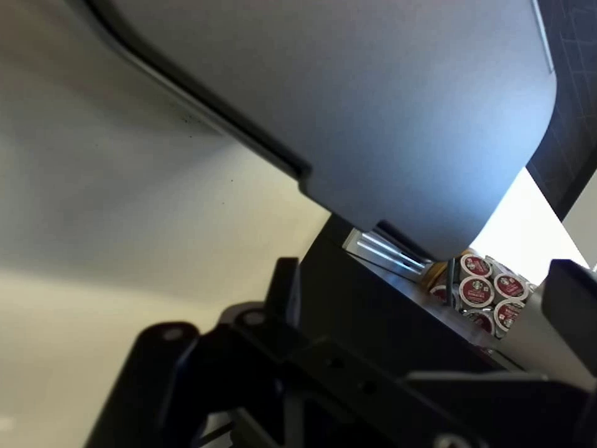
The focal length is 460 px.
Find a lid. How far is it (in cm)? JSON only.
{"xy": [477, 294], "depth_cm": 67.8}
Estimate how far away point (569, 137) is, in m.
3.225
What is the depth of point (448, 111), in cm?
17.7
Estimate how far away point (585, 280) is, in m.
0.137
